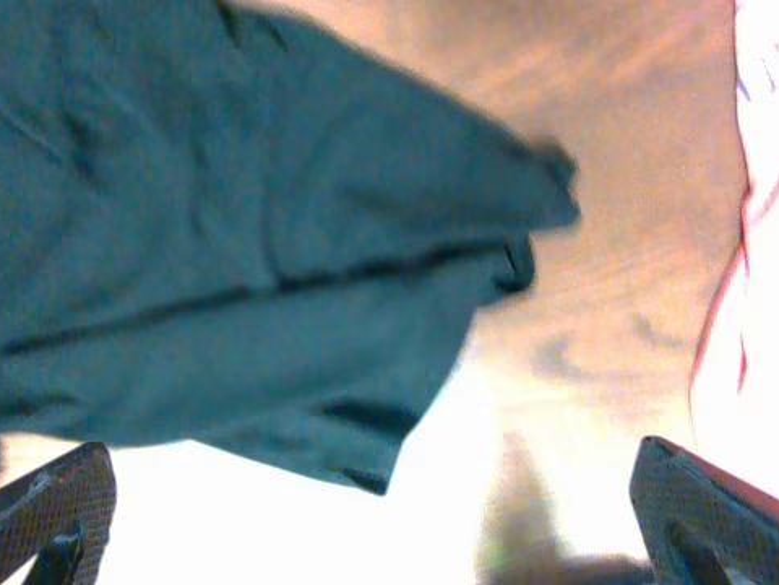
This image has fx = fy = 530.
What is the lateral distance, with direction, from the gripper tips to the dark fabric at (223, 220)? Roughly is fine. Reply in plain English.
Measured left/right from the fingertips, the dark fabric sits 117mm left.
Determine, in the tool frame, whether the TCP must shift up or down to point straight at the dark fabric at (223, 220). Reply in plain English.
To aim directly at the dark fabric at (223, 220), the end effector must shift, in its own frame, down.
